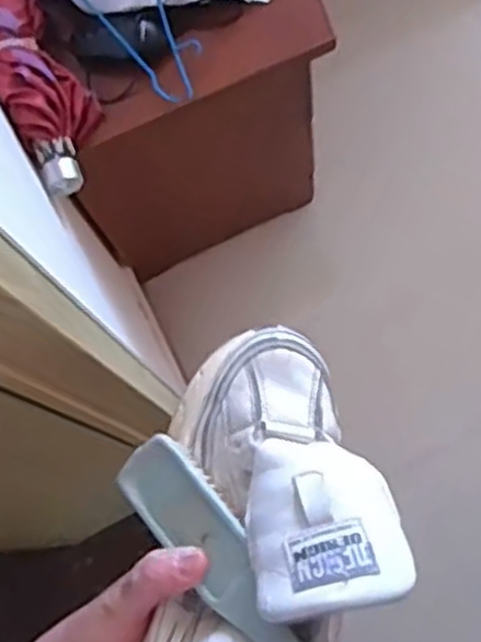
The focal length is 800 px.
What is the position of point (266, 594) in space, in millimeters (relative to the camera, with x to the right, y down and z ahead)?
(13, 126, 371)

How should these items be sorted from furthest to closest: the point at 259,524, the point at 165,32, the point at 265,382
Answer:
the point at 165,32 → the point at 265,382 → the point at 259,524

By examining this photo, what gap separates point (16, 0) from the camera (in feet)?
2.88

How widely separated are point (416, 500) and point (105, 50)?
860mm

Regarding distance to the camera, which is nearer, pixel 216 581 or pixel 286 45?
pixel 216 581

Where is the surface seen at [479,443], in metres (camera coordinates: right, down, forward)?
(0.397, 0.202, 1.304)

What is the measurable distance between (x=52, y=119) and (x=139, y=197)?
0.35 metres

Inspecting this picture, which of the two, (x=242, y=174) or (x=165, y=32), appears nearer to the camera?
(x=165, y=32)

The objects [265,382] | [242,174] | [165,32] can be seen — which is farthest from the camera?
[242,174]

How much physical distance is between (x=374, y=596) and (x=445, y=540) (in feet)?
3.22

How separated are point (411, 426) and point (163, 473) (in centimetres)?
102.2

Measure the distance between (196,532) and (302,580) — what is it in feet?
0.23

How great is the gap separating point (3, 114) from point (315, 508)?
24.01 inches

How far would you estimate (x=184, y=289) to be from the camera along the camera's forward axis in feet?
4.45

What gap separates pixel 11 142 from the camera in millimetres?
825

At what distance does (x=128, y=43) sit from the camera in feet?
2.92

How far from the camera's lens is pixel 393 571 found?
36.6 centimetres

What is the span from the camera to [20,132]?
0.85 meters

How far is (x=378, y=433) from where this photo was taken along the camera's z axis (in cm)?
141.0

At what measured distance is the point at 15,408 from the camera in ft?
2.39

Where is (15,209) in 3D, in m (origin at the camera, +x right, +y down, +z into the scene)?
(-0.208, -0.104, 0.760)

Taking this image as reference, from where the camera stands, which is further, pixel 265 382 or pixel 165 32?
pixel 165 32

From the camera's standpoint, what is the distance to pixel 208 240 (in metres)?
1.33
